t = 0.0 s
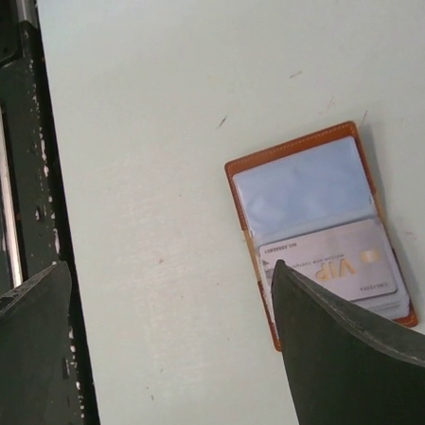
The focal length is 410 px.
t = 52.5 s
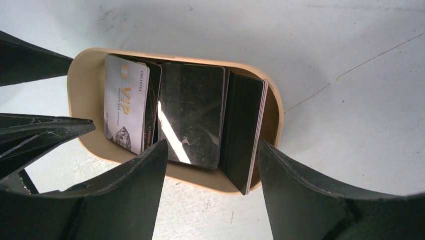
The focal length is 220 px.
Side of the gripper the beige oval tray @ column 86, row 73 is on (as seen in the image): left
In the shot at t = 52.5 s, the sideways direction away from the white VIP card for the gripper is right.
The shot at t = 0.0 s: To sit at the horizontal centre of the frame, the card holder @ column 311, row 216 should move left.
